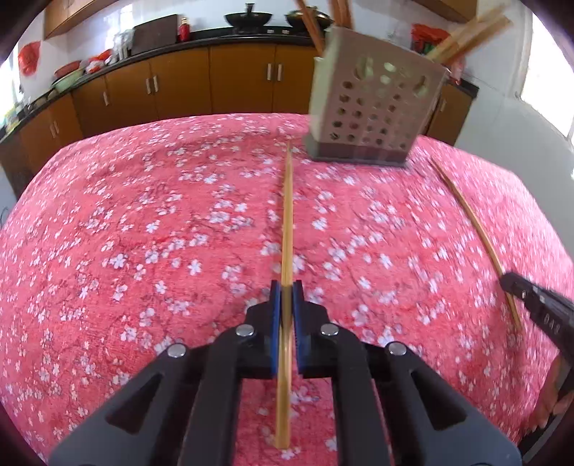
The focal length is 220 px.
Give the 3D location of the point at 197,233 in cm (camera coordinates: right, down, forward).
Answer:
(-6.4, -0.1, 15.1)

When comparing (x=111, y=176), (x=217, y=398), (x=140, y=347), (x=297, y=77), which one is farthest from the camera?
(x=297, y=77)

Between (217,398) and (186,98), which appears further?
(186,98)

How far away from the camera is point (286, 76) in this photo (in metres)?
1.05

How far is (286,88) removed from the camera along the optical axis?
111.3cm

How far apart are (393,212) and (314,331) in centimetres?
14.5

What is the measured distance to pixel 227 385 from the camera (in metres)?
0.05

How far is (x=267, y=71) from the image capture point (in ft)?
3.34

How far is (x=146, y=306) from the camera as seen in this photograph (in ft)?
0.37

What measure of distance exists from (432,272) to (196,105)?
1.46m

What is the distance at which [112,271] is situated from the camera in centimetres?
12.2

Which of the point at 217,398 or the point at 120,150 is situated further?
the point at 120,150

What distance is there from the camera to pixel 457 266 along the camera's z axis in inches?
5.94

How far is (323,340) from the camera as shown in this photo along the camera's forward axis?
0.247ft

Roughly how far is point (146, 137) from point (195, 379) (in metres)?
0.31

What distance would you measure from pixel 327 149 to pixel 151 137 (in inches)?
9.30

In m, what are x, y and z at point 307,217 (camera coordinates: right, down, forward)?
(0.017, -0.013, 0.170)

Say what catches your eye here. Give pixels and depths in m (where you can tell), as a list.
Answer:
- perforated holder (373, 108): 0.180 m
- chopstick (287, 215)
- tablecloth (144, 222): 0.152 m
